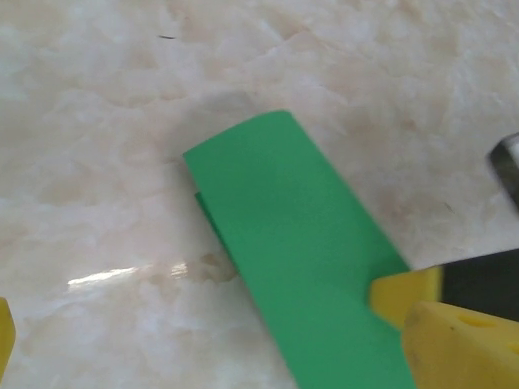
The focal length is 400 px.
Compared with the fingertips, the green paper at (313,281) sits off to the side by 5.5 centimetres to the right.
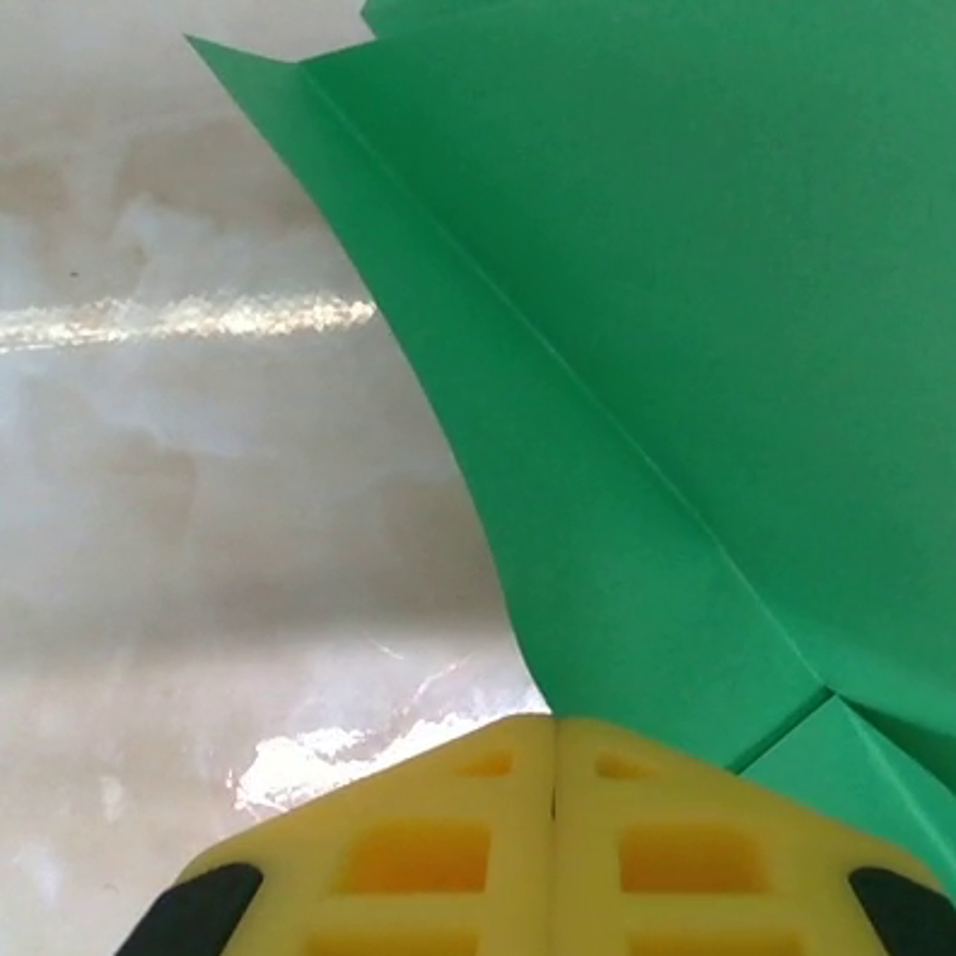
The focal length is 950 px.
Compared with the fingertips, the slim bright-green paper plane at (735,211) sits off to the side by 2.2 centimetres to the right.
